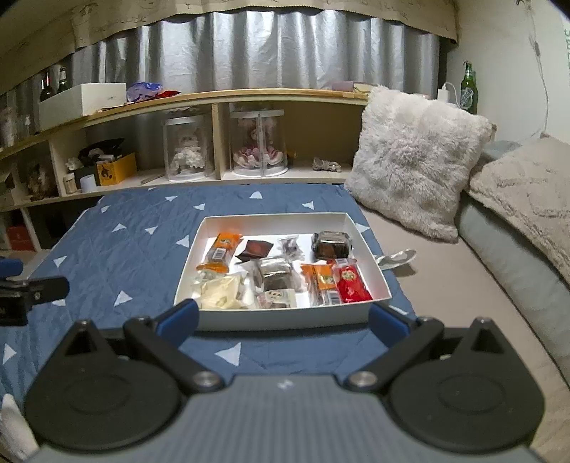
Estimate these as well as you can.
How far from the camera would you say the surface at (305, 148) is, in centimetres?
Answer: 102.4 centimetres.
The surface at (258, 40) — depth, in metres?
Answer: It's 0.837 metres away.
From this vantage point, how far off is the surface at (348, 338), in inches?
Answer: Close to 13.8 inches.
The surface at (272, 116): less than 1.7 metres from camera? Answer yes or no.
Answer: yes
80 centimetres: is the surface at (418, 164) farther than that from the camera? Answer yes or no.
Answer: no
